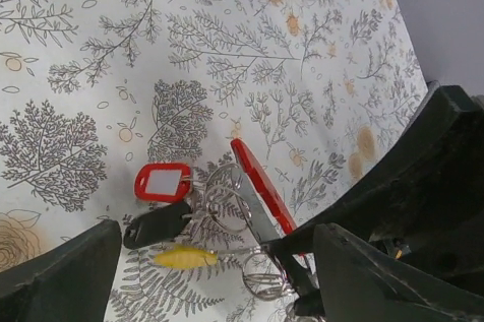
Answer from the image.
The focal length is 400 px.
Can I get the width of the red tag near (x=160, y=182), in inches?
0.9 in.
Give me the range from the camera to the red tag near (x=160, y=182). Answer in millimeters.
232 mm.
